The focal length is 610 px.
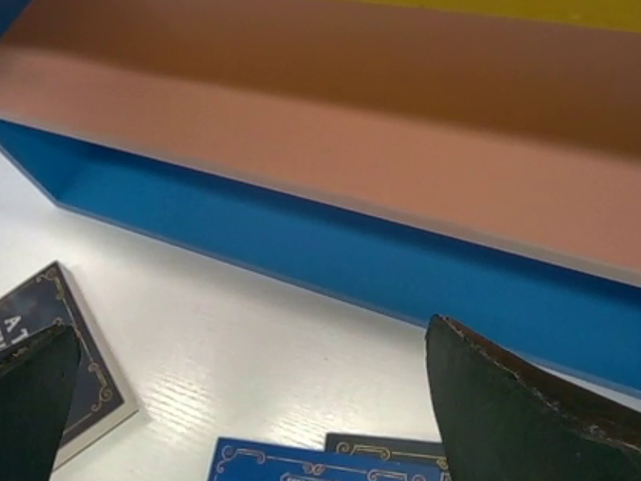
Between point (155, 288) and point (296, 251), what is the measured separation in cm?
11.4

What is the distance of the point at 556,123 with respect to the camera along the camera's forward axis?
0.960 ft

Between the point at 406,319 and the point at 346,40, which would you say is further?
the point at 406,319

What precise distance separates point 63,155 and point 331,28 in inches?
10.72

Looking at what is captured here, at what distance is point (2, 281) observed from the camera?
19.03 inches

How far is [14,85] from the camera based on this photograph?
38.8 centimetres

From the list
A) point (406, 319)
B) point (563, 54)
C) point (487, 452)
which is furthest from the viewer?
point (406, 319)

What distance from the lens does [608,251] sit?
260 millimetres

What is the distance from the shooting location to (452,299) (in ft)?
1.31

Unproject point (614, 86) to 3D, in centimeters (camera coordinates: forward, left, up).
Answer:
(29.7, -13.8, 7.2)

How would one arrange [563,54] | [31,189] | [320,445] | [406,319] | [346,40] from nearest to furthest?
[563,54]
[346,40]
[320,445]
[406,319]
[31,189]

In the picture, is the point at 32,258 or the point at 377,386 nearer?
the point at 377,386

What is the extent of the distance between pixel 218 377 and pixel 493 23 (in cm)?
27.7

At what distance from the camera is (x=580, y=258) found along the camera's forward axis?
26.3 cm

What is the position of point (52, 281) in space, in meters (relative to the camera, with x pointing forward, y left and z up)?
(0.453, 0.208, -0.031)

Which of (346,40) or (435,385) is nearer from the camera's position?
(435,385)

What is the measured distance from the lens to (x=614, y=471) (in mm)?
70

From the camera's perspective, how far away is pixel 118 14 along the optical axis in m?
0.40

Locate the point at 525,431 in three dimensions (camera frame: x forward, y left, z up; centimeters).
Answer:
(9.3, -3.1, -2.9)

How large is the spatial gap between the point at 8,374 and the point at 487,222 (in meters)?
0.22

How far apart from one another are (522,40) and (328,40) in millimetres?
103

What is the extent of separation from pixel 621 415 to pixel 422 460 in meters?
0.27

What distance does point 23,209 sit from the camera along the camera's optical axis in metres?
0.52
